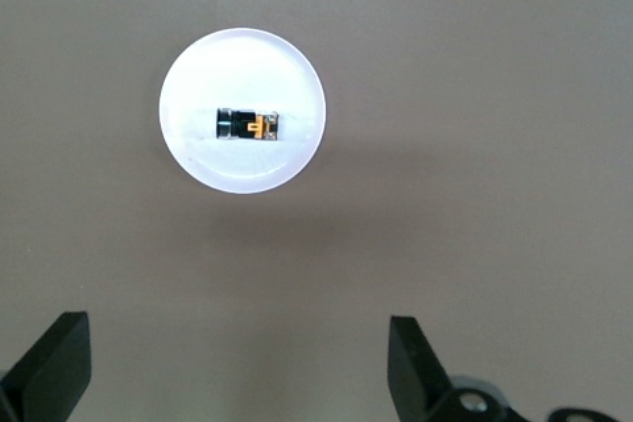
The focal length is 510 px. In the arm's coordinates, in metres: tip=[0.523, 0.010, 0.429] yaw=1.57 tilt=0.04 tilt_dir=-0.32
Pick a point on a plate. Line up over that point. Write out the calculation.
Plate: at (243, 170)
Spot straight below the gripper: (268, 139)
Gap right in the picture ≈ -0.031 m
Gap up in the picture ≈ -0.040 m
Picture right, in the arm's axes = (cos(yaw), sin(yaw)) = (cos(1.57), sin(1.57)) = (0.001, 1.000)
Picture up, in the arm's axes = (-sin(yaw), cos(yaw)) = (-1.000, 0.001)
Move = gap right × picture right + gap up × picture up = -0.031 × (0.001, 1.000) + (-0.040) × (-1.000, 0.001) = (0.040, -0.031) m
Target = tip + move = (0.523, 0.010) + (0.040, -0.031) = (0.563, -0.021) m
Length of the move = √(0.040² + (-0.031)²) = 0.051 m
Lined up before the move (within 0.02 m)? 0.051 ≥ 0.02, so no
